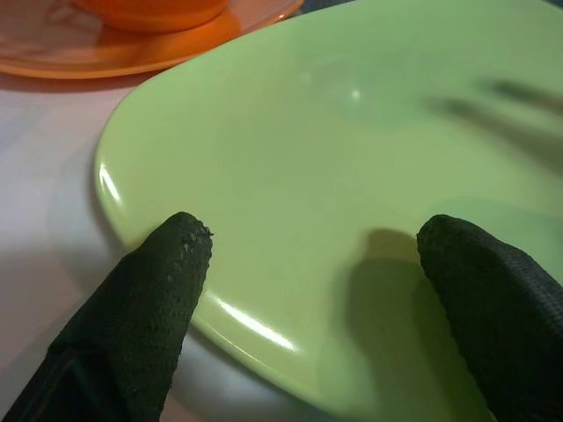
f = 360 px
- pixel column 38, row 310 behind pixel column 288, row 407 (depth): 2.6 cm.
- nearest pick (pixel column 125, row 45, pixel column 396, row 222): Pixel column 396, row 222.
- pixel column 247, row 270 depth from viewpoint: 10.2 cm.
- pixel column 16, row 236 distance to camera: 12.9 cm.
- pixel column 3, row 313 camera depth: 10.8 cm.
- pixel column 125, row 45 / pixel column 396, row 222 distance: 20.9 cm.
